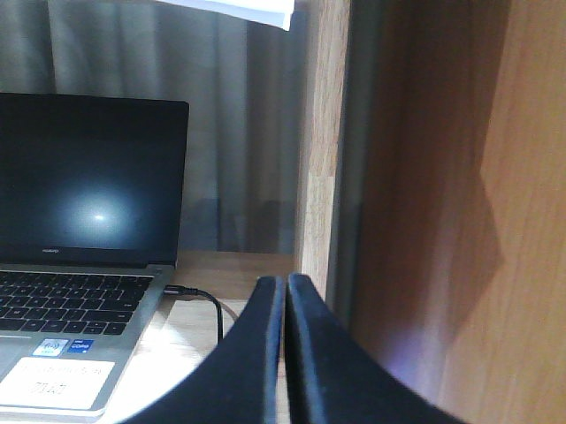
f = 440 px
In image terms, is the paper @ (40, 382) left of the end effector? Format: JSON

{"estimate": true}

How far does the arm still need to advance before the fingertips are even with the paper @ (40, 382) (centimeters)? Format: JSON

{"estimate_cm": 17.5}

